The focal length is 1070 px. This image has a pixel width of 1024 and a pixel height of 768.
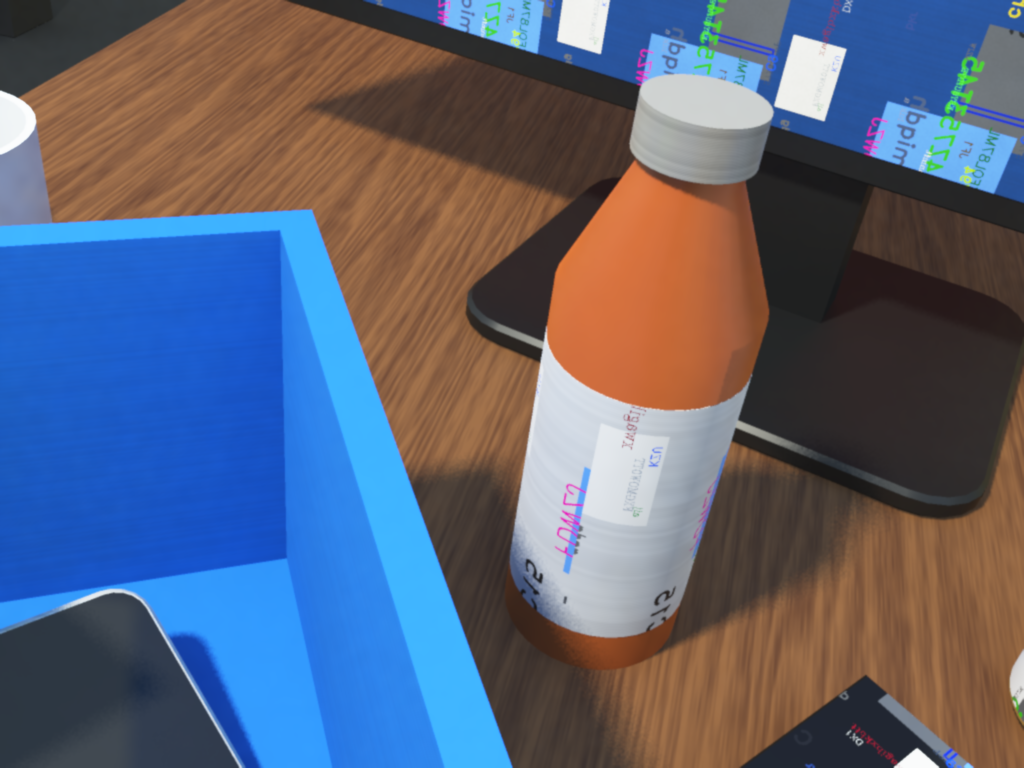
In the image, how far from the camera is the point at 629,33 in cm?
43.3

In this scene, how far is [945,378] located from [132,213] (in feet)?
1.21

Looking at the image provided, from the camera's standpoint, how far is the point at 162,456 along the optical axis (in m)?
0.29

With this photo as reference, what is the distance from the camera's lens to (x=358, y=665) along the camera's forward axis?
0.22m

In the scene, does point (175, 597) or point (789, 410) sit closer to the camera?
point (175, 597)

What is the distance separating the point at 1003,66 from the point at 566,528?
23.3 centimetres

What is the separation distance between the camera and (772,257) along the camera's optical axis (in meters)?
0.46

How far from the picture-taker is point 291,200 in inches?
20.53

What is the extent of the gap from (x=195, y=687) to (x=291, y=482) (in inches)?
2.34

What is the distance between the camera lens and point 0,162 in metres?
0.37

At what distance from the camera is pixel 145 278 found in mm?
260

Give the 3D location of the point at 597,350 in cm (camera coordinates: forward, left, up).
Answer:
(25.4, -2.0, 0.8)

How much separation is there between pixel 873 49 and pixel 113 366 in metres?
0.29

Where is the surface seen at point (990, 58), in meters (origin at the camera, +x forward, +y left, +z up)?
(0.374, -0.167, 0.114)

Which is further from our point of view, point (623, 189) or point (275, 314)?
point (275, 314)

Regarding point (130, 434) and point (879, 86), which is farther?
point (879, 86)

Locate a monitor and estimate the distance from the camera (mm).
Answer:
[845, 122], 409 mm

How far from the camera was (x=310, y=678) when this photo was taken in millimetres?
300
